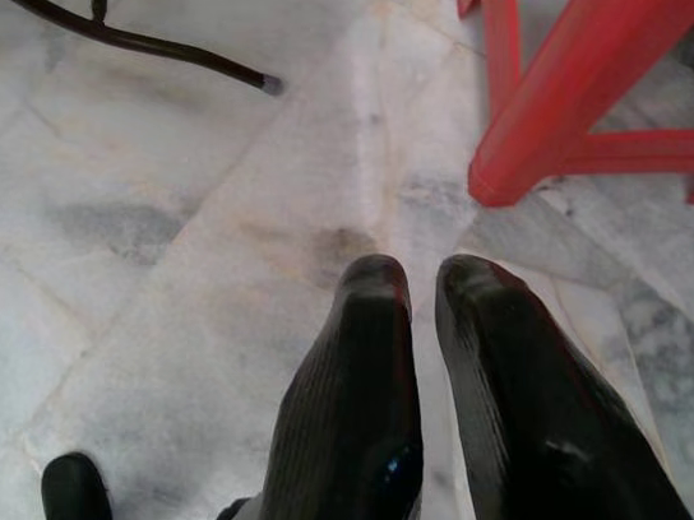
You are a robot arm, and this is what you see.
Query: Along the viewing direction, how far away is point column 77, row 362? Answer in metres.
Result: 0.679 metres
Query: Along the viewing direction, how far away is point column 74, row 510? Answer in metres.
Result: 0.594 metres
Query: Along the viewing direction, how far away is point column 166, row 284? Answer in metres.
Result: 0.693 metres
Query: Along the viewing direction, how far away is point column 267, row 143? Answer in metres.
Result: 0.730 metres
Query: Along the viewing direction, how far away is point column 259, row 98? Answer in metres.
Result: 0.746 metres
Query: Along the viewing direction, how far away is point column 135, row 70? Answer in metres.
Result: 0.768 metres
